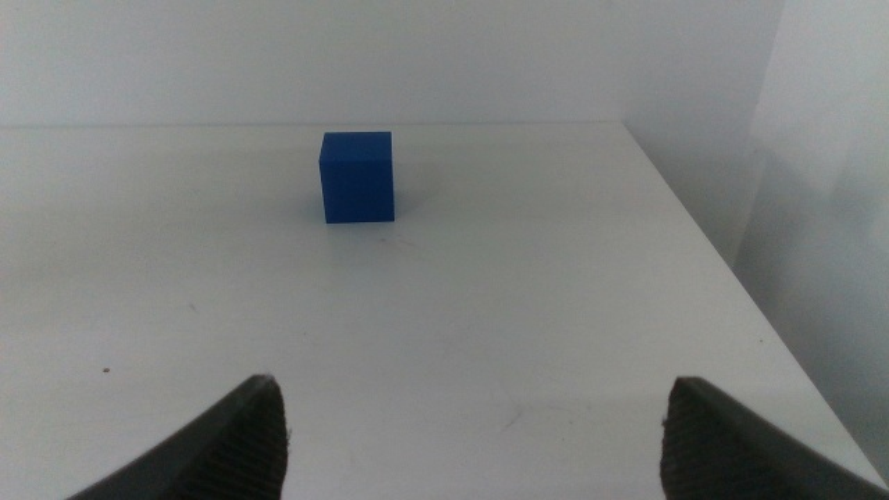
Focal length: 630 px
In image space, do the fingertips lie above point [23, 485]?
yes
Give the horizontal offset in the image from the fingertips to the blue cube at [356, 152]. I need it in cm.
left 7.0 cm
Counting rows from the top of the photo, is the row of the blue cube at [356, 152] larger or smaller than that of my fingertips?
smaller
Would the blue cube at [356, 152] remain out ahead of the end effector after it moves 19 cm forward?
yes
